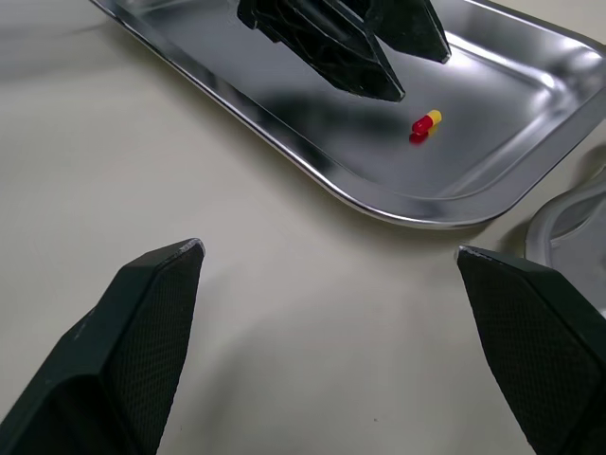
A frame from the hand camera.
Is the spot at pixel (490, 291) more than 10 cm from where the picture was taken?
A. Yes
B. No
B.
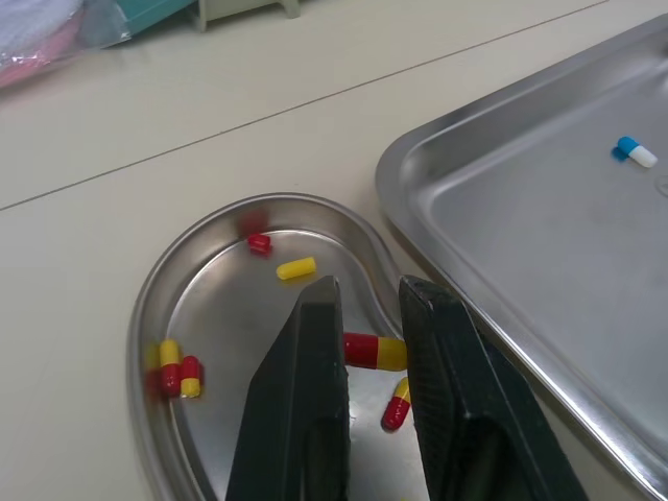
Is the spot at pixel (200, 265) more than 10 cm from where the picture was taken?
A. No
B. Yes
B.
